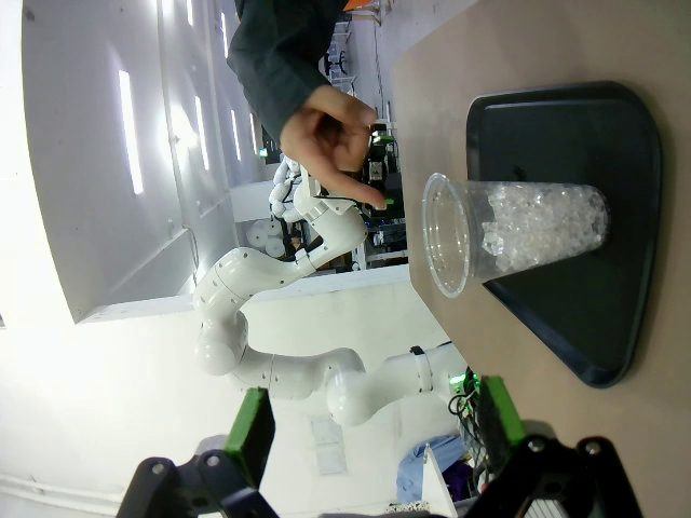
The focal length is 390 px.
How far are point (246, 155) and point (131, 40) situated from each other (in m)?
3.917

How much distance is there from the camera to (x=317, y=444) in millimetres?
2310

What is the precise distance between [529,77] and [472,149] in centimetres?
17.2

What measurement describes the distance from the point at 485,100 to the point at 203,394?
217.3cm

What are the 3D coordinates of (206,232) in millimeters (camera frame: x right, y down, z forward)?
(-1813, -505, 4787)

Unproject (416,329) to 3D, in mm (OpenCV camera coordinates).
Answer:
(373, 311, 2026)

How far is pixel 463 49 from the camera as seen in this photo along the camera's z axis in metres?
0.471

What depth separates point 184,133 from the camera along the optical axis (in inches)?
159.78

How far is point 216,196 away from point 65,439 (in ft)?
12.452

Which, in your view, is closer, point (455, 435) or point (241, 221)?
point (455, 435)

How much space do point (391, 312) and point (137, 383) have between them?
1573 mm

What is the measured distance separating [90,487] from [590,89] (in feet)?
11.956

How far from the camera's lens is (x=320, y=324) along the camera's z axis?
1.957 metres

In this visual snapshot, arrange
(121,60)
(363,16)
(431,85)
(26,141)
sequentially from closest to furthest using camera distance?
(431,85), (26,141), (121,60), (363,16)

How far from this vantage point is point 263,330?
6.368ft

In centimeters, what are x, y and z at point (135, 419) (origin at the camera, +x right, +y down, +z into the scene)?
(-136.6, 95.8, 212.5)

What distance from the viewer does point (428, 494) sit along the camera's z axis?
1182mm

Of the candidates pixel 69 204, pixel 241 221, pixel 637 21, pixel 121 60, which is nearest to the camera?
pixel 637 21

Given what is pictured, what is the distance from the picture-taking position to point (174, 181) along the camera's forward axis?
3786 mm

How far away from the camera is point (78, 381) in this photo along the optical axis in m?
2.015

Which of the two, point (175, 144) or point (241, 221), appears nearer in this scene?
point (175, 144)

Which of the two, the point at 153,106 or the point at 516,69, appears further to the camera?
the point at 153,106

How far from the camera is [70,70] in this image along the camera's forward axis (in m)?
1.929
